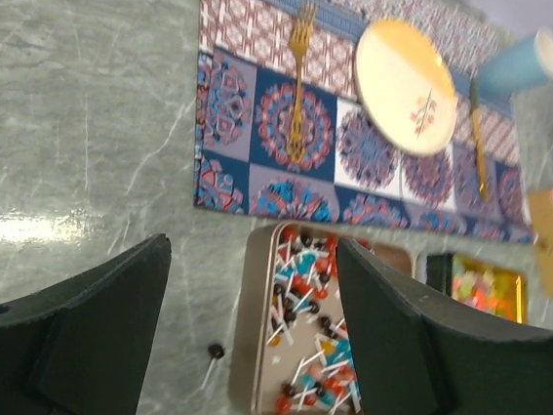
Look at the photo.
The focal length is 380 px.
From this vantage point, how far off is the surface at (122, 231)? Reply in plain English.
Looks like 33.8 cm.

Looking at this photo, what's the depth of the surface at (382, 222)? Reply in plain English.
Close to 48.2 cm.

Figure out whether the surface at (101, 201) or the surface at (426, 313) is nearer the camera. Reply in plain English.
The surface at (426, 313), I think.

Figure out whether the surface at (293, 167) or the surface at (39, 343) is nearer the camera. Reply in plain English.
The surface at (39, 343), it seems.

